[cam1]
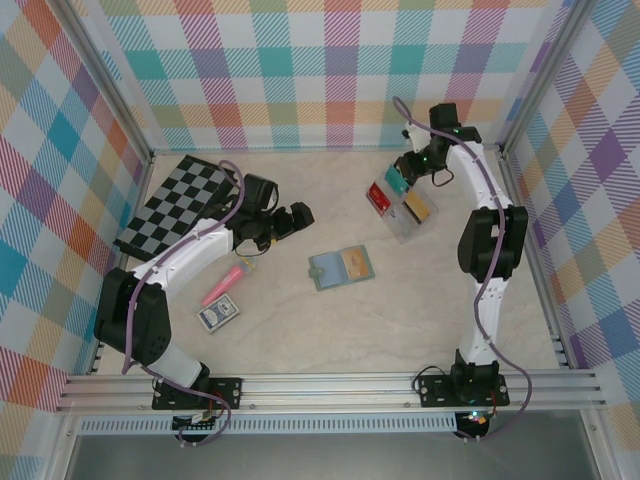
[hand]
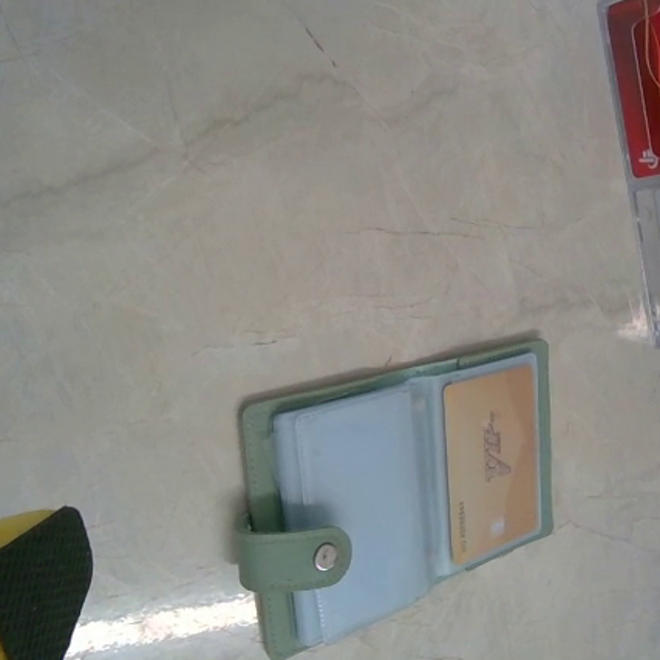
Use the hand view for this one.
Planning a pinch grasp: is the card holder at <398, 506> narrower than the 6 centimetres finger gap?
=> No
